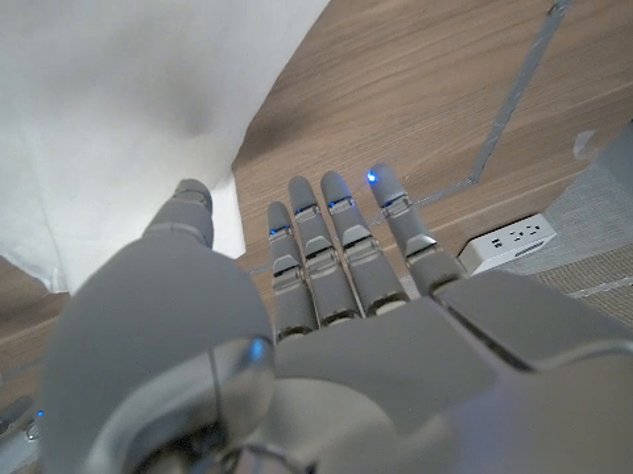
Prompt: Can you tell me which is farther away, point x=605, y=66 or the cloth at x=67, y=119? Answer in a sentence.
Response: That would be point x=605, y=66.

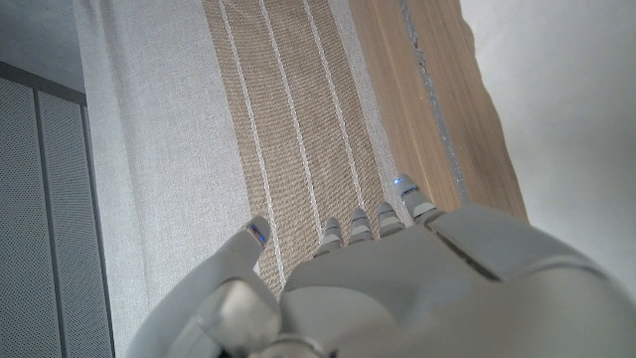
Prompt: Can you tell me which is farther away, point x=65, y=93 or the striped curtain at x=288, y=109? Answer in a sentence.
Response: That would be point x=65, y=93.

